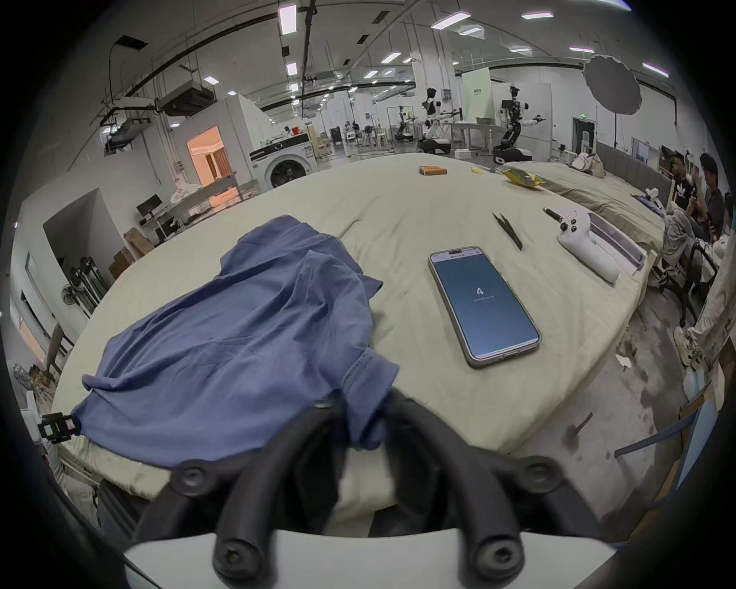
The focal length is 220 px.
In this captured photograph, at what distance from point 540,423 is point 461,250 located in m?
0.218

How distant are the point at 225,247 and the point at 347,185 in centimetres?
41.8

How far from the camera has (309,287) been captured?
6.73 inches

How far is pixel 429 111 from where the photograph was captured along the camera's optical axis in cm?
346.1

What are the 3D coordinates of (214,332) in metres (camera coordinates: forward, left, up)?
(0.241, 0.205, -0.050)

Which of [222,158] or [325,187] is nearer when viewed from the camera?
[325,187]

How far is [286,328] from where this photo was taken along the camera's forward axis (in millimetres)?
157

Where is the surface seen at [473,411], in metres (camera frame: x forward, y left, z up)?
(0.134, -0.078, -0.086)

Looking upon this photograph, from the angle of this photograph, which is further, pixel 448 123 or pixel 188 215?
pixel 188 215

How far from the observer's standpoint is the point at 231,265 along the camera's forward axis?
0.343 meters

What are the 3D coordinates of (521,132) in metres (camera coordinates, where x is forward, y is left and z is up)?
(2.656, -2.886, 3.052)

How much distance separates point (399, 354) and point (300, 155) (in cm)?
215.6

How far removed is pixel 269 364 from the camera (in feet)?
0.438

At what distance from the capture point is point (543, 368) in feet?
0.456

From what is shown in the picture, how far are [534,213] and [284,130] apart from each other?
330.15 inches

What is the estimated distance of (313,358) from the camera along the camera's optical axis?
0.134 metres

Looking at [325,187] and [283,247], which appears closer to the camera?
[283,247]

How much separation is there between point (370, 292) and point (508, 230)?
9.82 inches

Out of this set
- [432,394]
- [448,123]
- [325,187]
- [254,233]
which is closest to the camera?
[432,394]

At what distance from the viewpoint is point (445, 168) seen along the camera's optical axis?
0.664m

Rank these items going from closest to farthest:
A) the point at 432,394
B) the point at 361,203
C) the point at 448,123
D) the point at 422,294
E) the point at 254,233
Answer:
the point at 432,394 < the point at 422,294 < the point at 254,233 < the point at 361,203 < the point at 448,123

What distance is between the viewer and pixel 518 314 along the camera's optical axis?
176mm

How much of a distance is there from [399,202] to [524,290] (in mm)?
330
